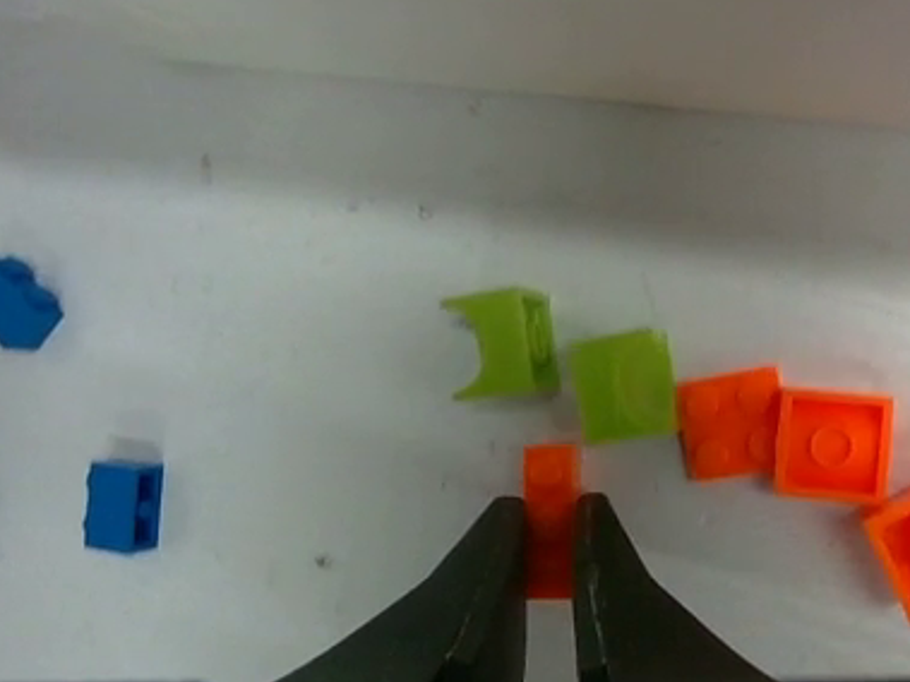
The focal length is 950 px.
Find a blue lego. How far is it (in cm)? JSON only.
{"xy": [1, 291], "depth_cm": 17.3}
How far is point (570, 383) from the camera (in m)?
0.154
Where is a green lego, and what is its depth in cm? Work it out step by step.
Pixel: (515, 332)
Opposite edges: (494, 292), (508, 394)
Size in pixels = √((508 - 494)² + (394 - 292)²) = 103 px
Actual size ≈ 1.5 cm
Depth = focal length · actual size / size in pixels = 950 · 1.5 / 103 = 13.8 cm
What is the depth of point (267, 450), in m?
0.167
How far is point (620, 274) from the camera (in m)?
0.152
